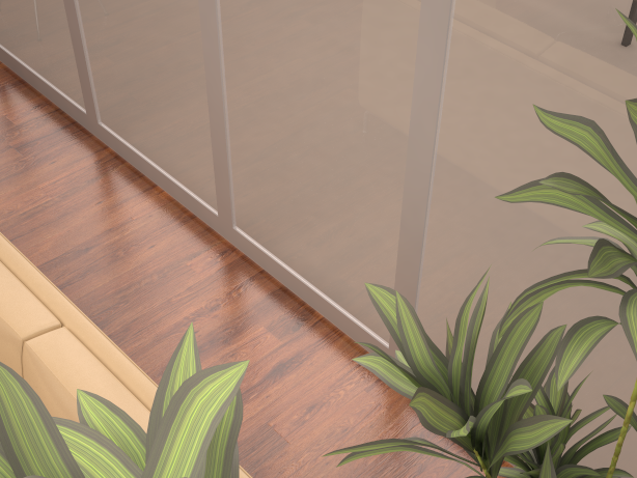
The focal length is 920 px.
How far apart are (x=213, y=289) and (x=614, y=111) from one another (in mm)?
2060

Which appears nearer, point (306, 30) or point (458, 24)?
point (458, 24)

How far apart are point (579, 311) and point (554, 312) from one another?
0.31 feet

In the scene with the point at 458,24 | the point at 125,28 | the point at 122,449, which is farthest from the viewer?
the point at 125,28

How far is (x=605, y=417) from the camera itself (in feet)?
8.76

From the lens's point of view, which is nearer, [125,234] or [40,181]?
[125,234]

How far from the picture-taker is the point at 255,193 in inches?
143

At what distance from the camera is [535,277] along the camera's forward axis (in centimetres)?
262

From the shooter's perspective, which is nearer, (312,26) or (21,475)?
(21,475)

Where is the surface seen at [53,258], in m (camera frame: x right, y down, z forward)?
(-1.13, 0.09, 3.93)

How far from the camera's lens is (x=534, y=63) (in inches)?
89.6

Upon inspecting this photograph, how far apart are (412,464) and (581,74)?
1.57 metres

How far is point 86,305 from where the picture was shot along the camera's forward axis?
373 centimetres

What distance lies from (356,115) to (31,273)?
110cm

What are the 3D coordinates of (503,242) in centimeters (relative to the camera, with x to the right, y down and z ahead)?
(54, 1, 266)

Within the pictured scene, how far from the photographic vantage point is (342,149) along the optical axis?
10.0 feet

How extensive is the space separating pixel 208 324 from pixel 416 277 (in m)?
1.00

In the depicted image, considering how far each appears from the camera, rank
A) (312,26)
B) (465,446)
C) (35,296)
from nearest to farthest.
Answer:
1. (465,446)
2. (35,296)
3. (312,26)

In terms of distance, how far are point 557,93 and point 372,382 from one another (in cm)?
153

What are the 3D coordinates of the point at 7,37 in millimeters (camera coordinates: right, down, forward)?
(-1599, -1034, 4829)

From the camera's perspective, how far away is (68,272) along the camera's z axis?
3.87 meters

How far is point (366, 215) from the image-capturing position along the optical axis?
312 cm

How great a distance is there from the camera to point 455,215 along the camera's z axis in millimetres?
2767
